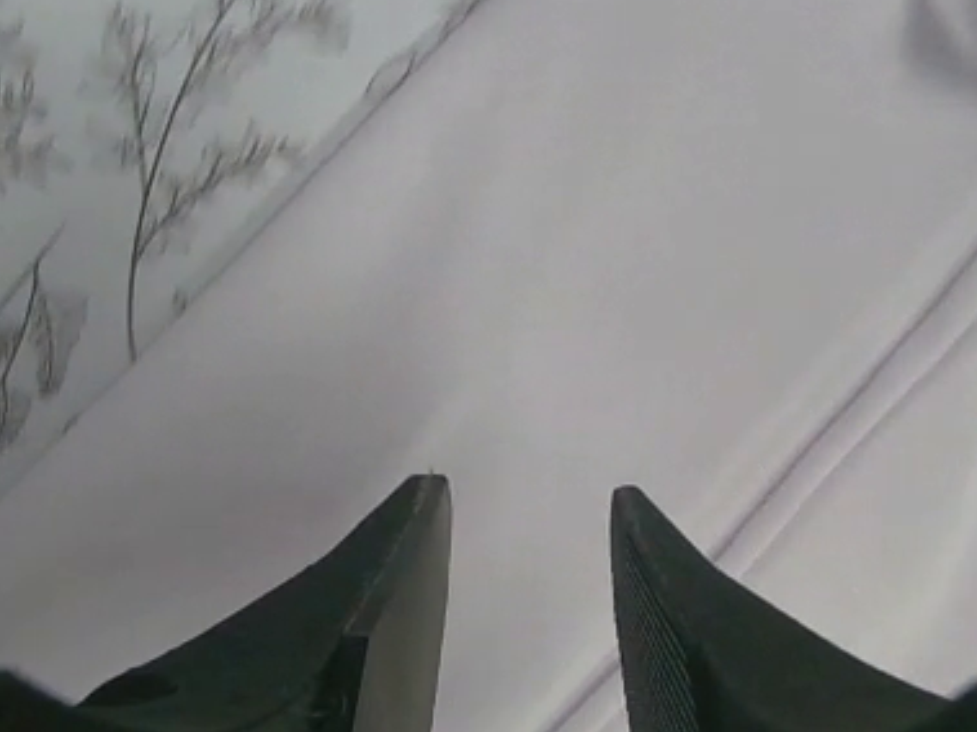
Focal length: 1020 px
distance from camera to the white cloth near column 759, row 217: 0.214 m
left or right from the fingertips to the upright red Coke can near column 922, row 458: not found
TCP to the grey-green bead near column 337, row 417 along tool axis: no grey-green bead in view
